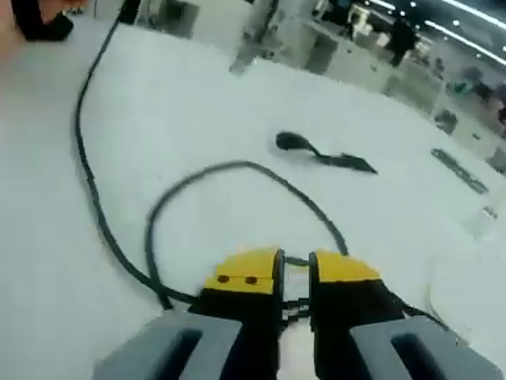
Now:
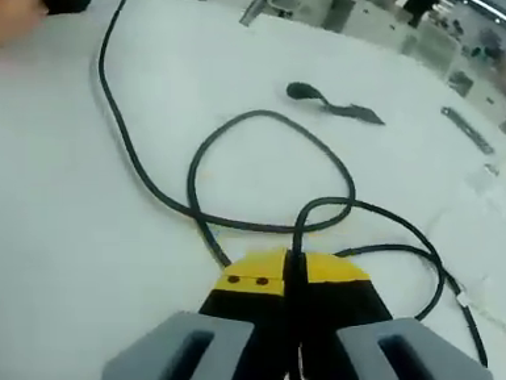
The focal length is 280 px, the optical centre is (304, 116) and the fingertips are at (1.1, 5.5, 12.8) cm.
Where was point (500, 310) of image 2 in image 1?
[504, 352]
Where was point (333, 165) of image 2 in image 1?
[318, 220]
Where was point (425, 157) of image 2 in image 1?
[418, 204]
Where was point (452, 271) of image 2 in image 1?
[451, 322]
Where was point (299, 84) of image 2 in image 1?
[288, 134]
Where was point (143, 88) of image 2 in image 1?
[118, 131]
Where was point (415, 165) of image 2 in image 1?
[409, 213]
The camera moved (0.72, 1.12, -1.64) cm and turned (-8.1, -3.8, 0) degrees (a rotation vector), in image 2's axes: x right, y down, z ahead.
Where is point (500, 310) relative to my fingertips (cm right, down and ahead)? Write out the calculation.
Match in image 1: (504, 352)
Lens distortion: too large to triangulate
Depth ≈ 14.5 cm
Right of the camera ≈ 16.3 cm
Down from the camera ≈ 16.3 cm
Offset = (right, down, depth) − fingertips = (16.3, 16.3, 14.5) − (1.1, 5.5, 12.8) = (15.2, 10.8, 1.7) cm
Between the fingers? no
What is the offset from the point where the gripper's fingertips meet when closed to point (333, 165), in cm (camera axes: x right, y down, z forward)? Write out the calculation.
Match in image 1: (318, 220)
Lens distortion: too large to triangulate
Depth ≈ 23.1 cm
Right of the camera ≈ 2.4 cm
Down from the camera ≈ 4.2 cm
Offset = (right, down, depth) − fingertips = (2.4, 4.2, 23.1) − (1.1, 5.5, 12.8) = (1.3, -1.3, 10.3) cm
Between the fingers? no
